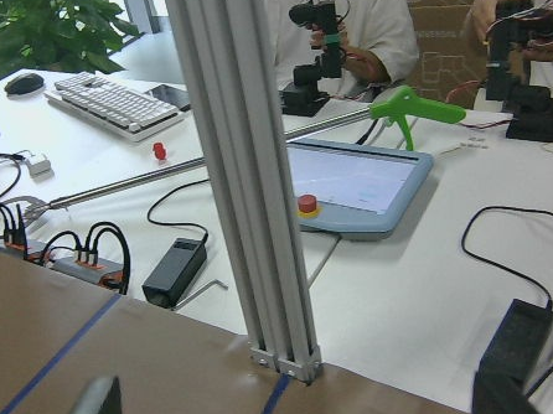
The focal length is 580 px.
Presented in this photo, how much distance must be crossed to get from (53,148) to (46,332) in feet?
2.146

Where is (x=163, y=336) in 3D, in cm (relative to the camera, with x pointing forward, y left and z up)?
(63.1, 12.4, -14.1)

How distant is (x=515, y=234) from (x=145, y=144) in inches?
27.97

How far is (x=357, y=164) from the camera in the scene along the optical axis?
93.9cm

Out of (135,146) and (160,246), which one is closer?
(160,246)

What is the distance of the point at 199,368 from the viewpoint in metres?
0.590

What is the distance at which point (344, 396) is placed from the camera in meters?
0.543

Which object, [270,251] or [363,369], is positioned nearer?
[270,251]

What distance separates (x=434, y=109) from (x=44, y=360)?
700 millimetres

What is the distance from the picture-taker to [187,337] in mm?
625

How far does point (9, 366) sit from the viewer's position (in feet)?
2.057

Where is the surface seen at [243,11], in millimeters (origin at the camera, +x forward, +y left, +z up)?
(360, 21, 124)

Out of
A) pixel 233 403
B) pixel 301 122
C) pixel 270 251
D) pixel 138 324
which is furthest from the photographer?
pixel 301 122

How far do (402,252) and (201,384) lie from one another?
35.7cm

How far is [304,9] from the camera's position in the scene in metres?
1.120

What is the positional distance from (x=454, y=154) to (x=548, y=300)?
0.350m

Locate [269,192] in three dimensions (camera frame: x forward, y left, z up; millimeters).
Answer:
(438, 5, 11)

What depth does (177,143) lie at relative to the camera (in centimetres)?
114.9

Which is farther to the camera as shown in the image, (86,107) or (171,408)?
(86,107)

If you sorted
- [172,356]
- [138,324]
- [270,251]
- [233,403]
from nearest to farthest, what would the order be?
[270,251] → [233,403] → [172,356] → [138,324]

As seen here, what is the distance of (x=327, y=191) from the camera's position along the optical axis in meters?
0.887

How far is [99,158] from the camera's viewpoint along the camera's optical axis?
114.7 centimetres

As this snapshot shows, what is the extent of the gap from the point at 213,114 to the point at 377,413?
30.6cm
